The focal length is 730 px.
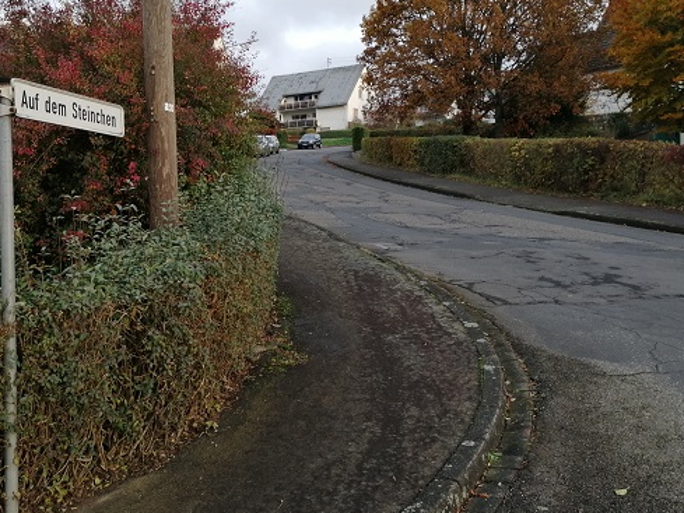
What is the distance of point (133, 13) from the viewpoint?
7.41m

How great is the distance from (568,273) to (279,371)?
5.38m

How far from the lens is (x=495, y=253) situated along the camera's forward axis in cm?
1133

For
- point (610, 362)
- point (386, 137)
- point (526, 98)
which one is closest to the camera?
point (610, 362)

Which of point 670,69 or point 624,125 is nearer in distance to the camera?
point 670,69

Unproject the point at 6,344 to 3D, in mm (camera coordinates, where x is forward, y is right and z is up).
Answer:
(3243, -1521, -400)

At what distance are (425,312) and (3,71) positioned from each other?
4.78 metres

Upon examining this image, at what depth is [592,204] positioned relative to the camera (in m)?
17.5

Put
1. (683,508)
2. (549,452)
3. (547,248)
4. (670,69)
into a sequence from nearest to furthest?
(683,508) < (549,452) < (547,248) < (670,69)

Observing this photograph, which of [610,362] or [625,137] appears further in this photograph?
[625,137]

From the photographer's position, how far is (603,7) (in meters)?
27.8

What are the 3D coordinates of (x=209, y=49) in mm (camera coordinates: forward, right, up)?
(7458, -1370, 2135)

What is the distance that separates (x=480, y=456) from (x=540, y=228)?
33.5 ft

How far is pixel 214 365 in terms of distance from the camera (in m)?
4.60

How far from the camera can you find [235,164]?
8092mm

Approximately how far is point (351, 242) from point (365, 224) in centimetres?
255

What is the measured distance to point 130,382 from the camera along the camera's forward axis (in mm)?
3912

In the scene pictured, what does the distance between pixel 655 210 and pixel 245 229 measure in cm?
1316

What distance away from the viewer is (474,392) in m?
5.42

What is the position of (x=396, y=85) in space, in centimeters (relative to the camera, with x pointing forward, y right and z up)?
(2789, 206, 648)

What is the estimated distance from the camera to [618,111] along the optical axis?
33.8 metres

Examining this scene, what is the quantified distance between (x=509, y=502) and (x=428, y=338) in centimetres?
269

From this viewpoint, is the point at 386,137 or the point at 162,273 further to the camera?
the point at 386,137
